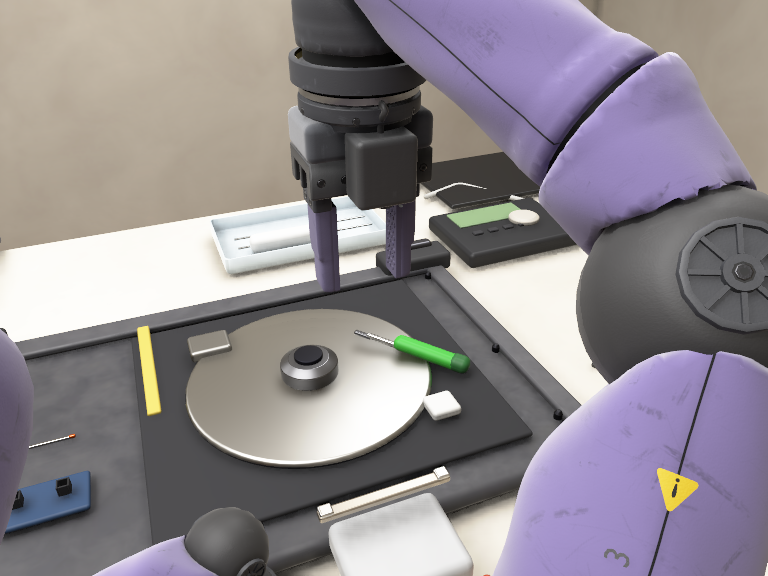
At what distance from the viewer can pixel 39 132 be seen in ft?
8.360

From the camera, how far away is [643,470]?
18.2 centimetres

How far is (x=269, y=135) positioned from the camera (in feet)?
9.504

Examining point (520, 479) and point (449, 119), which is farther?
point (449, 119)

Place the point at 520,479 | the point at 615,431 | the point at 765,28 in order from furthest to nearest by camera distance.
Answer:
the point at 765,28
the point at 520,479
the point at 615,431

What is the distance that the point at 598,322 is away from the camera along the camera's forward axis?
0.705 ft

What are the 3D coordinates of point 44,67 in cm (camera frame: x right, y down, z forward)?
(-128.9, -83.7, 245.0)

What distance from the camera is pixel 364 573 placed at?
1.973ft

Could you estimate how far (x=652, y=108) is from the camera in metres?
0.213

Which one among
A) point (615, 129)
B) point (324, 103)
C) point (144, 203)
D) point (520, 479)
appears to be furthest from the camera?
point (144, 203)

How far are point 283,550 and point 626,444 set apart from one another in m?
0.574

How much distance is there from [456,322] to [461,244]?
273 mm

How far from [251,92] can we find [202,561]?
101.44 inches

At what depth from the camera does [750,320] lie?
184 millimetres

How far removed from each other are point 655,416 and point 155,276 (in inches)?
46.82

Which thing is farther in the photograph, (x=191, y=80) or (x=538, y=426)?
(x=191, y=80)

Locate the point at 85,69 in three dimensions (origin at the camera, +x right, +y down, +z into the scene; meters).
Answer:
(-1.158, -0.848, 2.504)

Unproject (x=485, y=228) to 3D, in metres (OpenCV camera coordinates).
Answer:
(0.209, -0.123, 1.330)

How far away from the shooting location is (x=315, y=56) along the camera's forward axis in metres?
0.305

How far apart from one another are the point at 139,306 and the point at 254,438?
48.7 cm

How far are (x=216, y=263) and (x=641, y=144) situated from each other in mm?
1163

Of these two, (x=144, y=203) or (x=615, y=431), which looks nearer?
(x=615, y=431)

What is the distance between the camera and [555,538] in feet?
0.623
